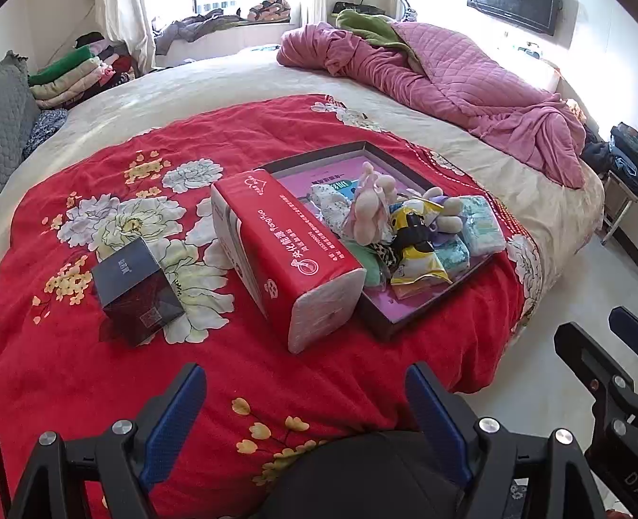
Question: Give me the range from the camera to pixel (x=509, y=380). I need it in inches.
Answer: That's 29 inches.

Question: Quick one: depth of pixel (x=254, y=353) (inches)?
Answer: 10 inches.

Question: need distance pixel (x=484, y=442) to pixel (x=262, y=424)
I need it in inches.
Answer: 8 inches or so.

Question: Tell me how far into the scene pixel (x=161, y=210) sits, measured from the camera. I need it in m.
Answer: That's 0.40 meters.

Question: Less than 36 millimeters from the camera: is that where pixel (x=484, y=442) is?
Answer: no

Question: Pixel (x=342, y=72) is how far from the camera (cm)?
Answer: Roughly 96 centimeters.

